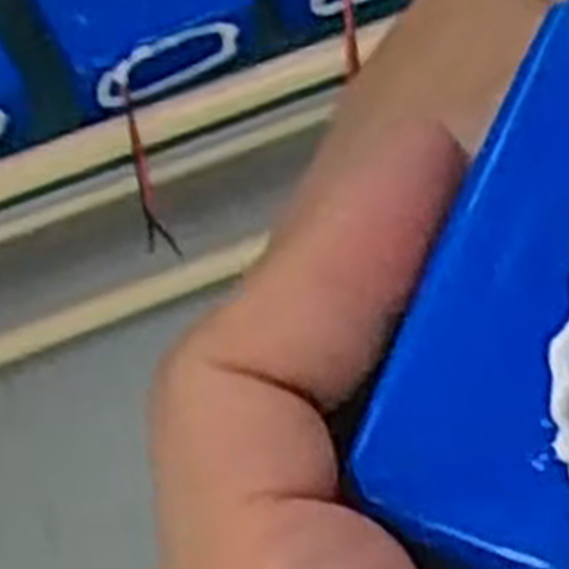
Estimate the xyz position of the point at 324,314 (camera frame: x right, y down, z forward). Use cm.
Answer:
(0.5, 0.4, 17.5)

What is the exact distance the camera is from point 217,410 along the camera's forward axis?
0.169 m

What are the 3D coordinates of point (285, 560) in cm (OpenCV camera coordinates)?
(0.0, 3.1, 15.2)

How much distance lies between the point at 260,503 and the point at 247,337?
2.4cm

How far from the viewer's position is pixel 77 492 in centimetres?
138.1

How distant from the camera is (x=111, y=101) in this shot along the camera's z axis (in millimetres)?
1027

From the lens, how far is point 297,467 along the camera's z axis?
16.5 cm

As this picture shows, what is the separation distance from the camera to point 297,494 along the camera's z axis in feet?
0.531

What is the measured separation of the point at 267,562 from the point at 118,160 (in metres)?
0.904

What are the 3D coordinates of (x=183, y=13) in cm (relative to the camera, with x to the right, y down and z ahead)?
(-7.3, -19.2, 101.4)

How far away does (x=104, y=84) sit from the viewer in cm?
101.7

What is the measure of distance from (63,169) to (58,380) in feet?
1.224

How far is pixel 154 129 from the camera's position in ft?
3.390

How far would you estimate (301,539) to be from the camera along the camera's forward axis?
0.155 meters

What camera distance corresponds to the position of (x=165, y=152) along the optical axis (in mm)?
1047
